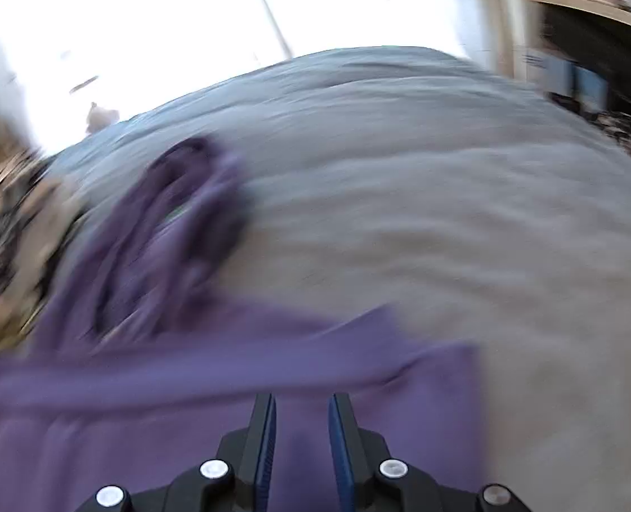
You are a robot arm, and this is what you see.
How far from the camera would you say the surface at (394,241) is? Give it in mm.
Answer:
around 294 mm
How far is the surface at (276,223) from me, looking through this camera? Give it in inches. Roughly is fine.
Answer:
around 13 in
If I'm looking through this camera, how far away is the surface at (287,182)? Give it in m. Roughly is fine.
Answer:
around 0.40 m
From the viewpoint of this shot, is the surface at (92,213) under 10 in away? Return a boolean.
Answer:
false
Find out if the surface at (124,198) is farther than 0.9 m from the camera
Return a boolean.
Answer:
false
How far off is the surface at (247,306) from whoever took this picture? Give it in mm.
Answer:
around 250 mm
